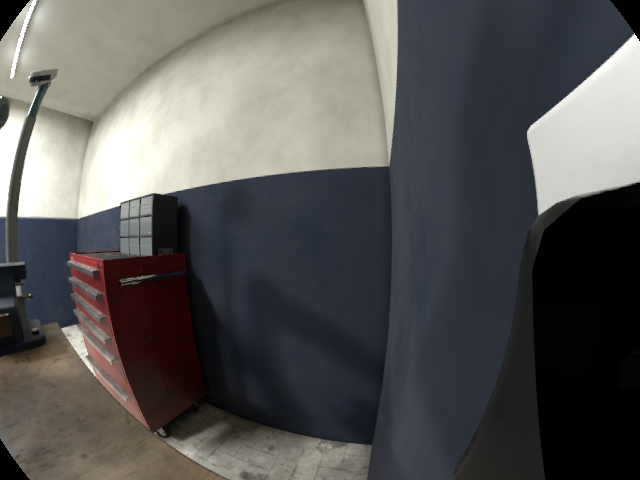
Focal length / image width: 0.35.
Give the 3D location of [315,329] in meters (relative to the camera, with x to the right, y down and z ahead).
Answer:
(-0.018, 0.355, 0.853)

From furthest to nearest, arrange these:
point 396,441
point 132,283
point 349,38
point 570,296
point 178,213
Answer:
1. point 178,213
2. point 349,38
3. point 132,283
4. point 396,441
5. point 570,296

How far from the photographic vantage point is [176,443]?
0.654 metres

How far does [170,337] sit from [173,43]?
6.847 feet

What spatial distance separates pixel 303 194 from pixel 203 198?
51.9 centimetres

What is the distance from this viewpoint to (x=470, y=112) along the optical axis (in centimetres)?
7.4

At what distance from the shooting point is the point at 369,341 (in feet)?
2.620

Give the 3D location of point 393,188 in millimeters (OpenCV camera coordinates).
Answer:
(214, -150, 625)

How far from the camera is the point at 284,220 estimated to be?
2.879 ft

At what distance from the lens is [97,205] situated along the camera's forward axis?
1.400 meters

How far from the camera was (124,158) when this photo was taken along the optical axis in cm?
124.2

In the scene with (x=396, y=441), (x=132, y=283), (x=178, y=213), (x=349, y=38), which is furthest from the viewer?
(x=178, y=213)

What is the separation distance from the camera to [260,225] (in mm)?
906

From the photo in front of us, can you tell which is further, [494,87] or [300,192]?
[300,192]

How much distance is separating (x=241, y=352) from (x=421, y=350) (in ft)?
3.283

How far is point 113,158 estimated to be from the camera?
1311 mm

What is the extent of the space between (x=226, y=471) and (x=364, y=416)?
2.314 feet

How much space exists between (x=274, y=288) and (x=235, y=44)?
4.715ft

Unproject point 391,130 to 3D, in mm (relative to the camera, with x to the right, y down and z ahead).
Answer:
(187, -286, 526)

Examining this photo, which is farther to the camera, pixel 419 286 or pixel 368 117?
pixel 368 117

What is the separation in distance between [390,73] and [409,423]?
21.86 inches

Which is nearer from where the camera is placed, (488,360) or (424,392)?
(488,360)

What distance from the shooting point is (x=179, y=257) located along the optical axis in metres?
0.965
